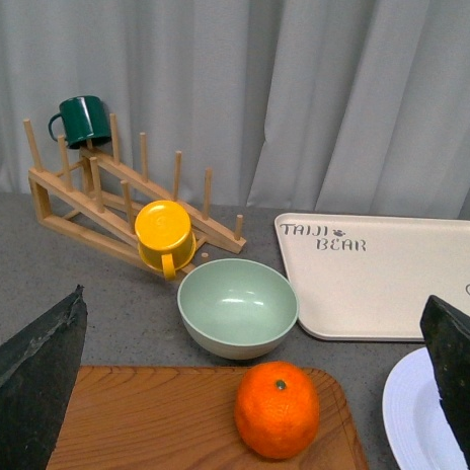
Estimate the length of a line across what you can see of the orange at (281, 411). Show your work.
True size ≈ 7.2 cm
Opposite edges: (234, 411), (319, 411)
Size in the image = 319 - 234 = 85 px
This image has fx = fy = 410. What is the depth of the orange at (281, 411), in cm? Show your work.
Distance = focal length · true size / size in the image = 410 · 7.2 / 85 = 34.7 cm
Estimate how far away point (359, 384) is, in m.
0.433
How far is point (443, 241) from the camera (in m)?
0.693
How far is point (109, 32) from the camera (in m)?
0.596
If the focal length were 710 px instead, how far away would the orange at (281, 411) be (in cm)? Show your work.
Distance = focal length · true size / size in the image = 710 · 7.2 / 85 = 60.1 cm
